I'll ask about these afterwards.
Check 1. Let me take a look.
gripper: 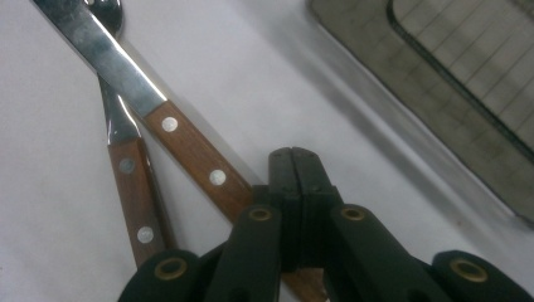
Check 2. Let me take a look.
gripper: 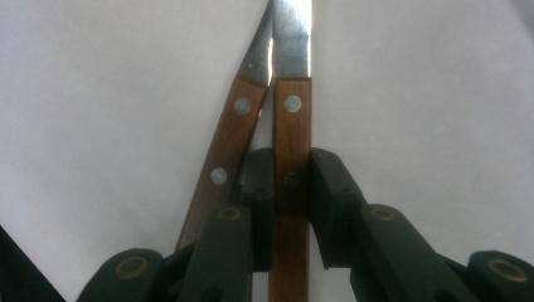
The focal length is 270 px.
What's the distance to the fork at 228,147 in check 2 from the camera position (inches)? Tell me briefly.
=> Estimated at 3.5 inches.
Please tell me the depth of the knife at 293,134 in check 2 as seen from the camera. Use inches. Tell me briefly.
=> It's about 3.3 inches away.
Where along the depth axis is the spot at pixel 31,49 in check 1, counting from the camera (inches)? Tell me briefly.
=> Looks like 4.6 inches.
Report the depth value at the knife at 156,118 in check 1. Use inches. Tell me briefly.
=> The depth is 4.2 inches.
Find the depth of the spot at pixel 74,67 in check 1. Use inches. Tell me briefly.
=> 4.6 inches or so.
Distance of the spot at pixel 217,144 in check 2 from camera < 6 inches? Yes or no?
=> yes
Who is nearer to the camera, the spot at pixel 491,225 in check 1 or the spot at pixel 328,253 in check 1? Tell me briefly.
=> The spot at pixel 328,253 in check 1, it seems.
